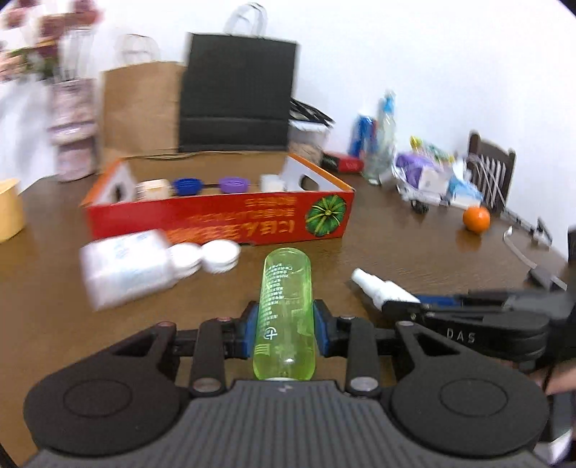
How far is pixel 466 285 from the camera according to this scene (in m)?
0.30

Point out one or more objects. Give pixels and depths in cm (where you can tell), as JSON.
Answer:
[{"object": "red cardboard box", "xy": [223, 219], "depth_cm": 29.0}, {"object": "orange", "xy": [476, 219], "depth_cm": 46.0}, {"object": "white packet", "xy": [124, 266], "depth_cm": 19.6}, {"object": "cream block", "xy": [153, 188], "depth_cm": 37.5}, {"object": "blue cap", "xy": [187, 185], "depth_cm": 43.3}, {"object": "clear green bottle", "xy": [286, 306]}]

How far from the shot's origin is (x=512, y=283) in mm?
318

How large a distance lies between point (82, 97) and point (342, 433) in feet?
2.25

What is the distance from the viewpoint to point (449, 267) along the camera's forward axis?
1.118 ft

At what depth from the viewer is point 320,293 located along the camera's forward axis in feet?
0.87

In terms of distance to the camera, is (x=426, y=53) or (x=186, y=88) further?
(x=426, y=53)

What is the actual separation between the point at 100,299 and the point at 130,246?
5.7cm

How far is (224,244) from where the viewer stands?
288 mm

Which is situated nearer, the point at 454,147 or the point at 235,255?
the point at 235,255

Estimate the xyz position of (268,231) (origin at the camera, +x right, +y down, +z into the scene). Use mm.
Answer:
(-22, -11, 321)

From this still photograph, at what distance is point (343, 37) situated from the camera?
59.9 centimetres

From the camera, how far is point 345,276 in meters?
0.29

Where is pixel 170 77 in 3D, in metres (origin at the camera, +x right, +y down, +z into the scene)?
(-0.264, -0.371, 0.487)

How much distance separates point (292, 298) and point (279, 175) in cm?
41.7

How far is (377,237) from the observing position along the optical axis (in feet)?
1.28

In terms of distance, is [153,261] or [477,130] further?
[477,130]

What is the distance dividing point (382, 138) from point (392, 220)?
1.338 ft
